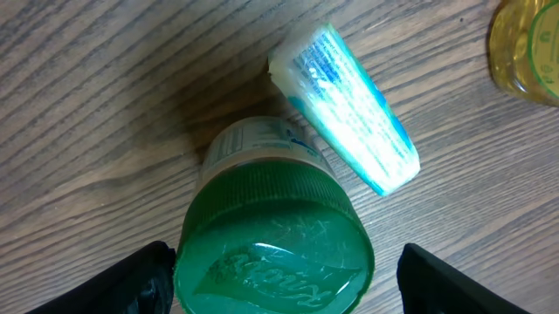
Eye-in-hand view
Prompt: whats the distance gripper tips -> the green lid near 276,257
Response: Close to 12 millimeters.

